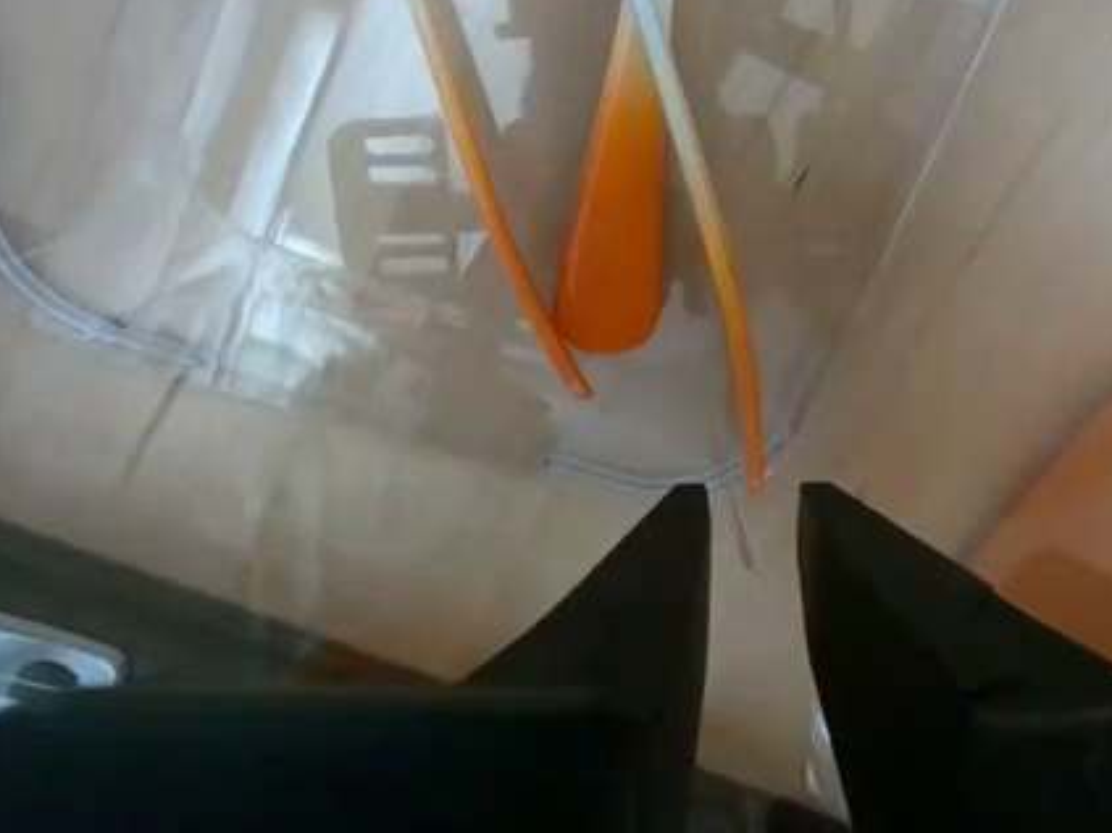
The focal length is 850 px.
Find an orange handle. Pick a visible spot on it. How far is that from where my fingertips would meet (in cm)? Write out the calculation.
Where the fingertips would meet: pixel (749, 518), depth ≈ 11.0 cm
Orange handle: pixel (613, 282), depth ≈ 14.2 cm
Forward = object depth - fingertip depth = 14.2 - 11.0 = 3.2 cm
Right of the fingertips ≈ -2.0 cm
Down from the fingertips ≈ -3.4 cm
Straight-line distance = sqrt(forward^2 + right^2 + down^2) = sqrt(3.2^2 + (-2.0)^2 + (-3.4)^2) = 5.1 cm
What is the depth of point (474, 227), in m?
0.143
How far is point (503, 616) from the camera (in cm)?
17.4
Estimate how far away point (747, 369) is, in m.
0.158
